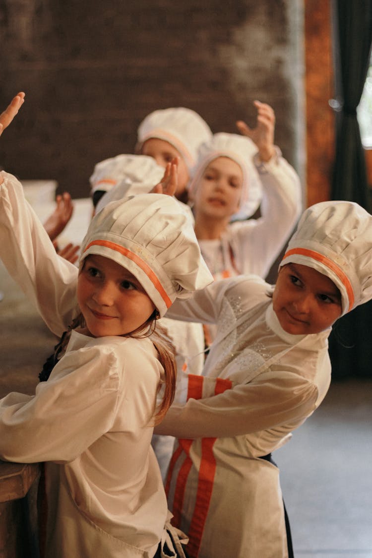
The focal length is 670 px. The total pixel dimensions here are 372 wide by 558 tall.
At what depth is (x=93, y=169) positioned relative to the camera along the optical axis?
4504mm

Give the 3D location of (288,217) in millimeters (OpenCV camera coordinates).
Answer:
(422, -252, 2746)

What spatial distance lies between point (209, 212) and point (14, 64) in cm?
238

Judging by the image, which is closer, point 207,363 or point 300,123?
point 207,363

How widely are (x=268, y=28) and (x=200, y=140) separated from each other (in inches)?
65.6

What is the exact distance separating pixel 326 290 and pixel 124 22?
3.32 m

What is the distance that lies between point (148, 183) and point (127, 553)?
43.7 inches

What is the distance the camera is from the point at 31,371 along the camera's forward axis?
5.67 ft

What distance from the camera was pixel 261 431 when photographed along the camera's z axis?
1.73m

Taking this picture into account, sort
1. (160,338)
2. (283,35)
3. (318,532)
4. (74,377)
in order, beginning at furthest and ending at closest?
(283,35), (318,532), (160,338), (74,377)

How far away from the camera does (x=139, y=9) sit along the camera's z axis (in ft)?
14.3

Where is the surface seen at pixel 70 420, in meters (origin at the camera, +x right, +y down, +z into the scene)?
(-0.21, 0.26, 1.23)

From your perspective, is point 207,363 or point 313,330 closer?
point 313,330

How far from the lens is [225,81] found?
14.5 feet

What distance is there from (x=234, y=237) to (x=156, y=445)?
0.99 metres

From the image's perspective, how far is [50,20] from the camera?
14.3 feet

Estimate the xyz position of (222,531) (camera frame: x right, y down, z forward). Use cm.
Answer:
(9, 64, 171)

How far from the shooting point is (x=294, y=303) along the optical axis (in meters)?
1.63

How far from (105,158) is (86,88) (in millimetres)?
472

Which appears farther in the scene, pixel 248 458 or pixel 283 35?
pixel 283 35

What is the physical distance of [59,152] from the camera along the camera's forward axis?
4.50 metres

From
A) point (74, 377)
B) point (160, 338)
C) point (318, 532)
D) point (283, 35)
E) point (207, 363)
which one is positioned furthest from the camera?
point (283, 35)

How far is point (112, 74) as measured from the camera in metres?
4.43
